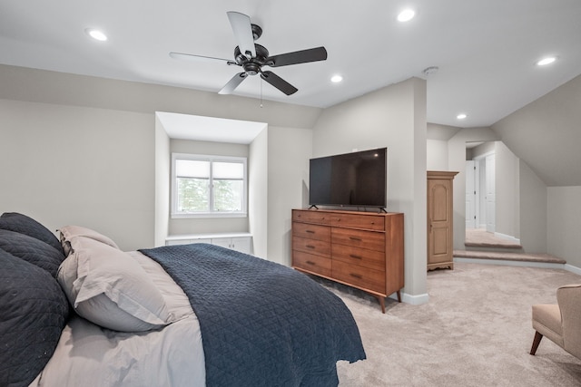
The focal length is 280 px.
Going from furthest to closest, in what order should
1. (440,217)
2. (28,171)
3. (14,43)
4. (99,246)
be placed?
(440,217) → (28,171) → (14,43) → (99,246)

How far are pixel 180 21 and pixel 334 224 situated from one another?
261 cm

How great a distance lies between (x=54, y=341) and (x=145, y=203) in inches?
113

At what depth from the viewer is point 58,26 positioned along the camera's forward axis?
2346 millimetres

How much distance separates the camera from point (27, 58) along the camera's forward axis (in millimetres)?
2826

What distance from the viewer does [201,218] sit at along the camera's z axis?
5.28 m

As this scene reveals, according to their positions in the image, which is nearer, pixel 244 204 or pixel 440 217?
pixel 440 217

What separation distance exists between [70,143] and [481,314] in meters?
4.97

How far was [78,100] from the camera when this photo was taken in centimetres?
331

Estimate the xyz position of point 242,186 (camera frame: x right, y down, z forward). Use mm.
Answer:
(-951, -145, 5621)

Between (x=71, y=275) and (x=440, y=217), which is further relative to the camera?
(x=440, y=217)

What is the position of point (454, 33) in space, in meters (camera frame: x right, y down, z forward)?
(1.43, -1.39, 2.46)

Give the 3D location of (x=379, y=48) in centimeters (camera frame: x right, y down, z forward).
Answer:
(85, -139, 269)

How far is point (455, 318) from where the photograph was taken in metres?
2.85

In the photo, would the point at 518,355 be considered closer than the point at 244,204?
Yes

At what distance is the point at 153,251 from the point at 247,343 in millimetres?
1621

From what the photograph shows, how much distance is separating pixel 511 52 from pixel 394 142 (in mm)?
1382

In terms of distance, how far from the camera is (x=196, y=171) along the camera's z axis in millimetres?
5320

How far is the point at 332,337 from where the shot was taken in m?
1.48

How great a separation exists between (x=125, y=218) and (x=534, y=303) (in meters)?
5.00

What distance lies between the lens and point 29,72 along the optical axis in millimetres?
3002

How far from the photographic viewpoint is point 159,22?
90.7 inches

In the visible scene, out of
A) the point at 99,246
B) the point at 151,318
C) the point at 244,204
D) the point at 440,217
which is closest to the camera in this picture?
the point at 151,318
